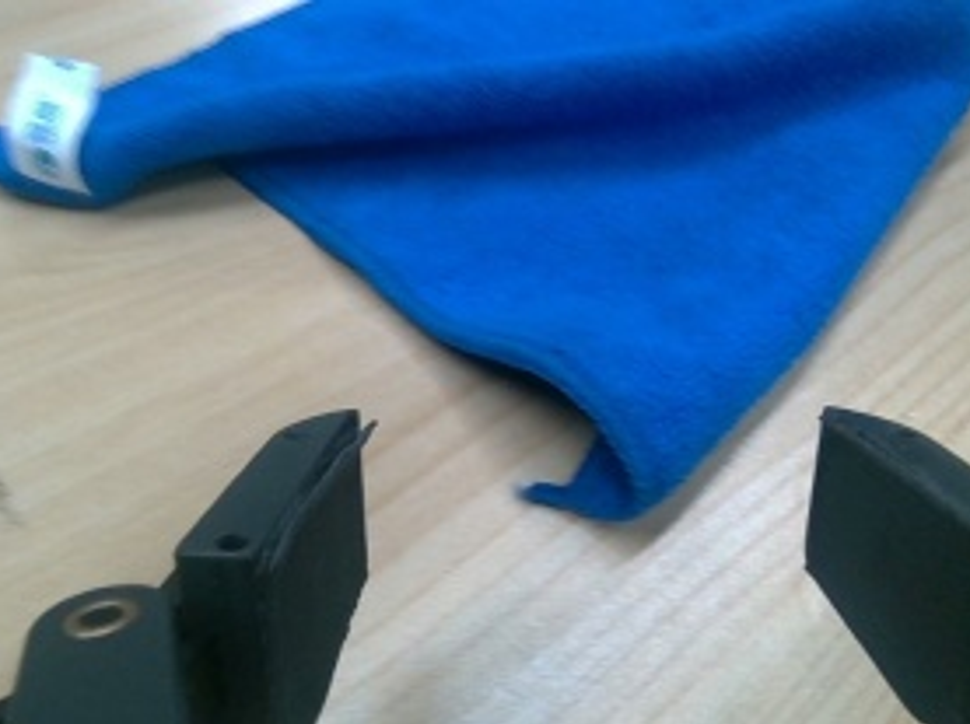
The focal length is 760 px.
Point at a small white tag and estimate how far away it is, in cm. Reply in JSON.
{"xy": [57, 89], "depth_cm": 19.6}
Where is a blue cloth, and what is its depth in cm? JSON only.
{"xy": [607, 176], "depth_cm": 21.0}
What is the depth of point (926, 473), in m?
0.081
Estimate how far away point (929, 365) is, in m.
0.174
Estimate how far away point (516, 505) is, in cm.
15.2
